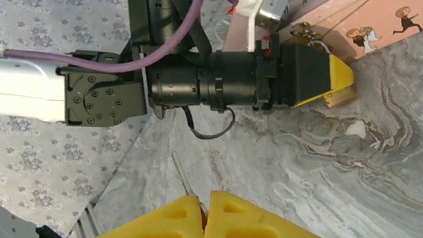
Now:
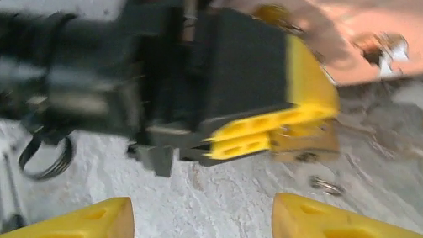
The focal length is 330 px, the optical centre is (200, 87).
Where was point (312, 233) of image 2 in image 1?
on the gripper
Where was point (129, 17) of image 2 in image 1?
moved
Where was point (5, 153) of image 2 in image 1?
[87, 207]
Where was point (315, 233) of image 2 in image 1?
on the gripper
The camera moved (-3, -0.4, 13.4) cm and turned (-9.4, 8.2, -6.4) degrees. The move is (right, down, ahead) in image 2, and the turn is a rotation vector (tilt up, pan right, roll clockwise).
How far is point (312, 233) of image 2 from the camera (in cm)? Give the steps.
In image 1: it moves with the camera, so can't triangulate
Depth ≈ 6.8 cm
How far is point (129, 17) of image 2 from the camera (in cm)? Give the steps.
In image 1: it moved, so can't triangulate
Depth ≈ 12.4 cm
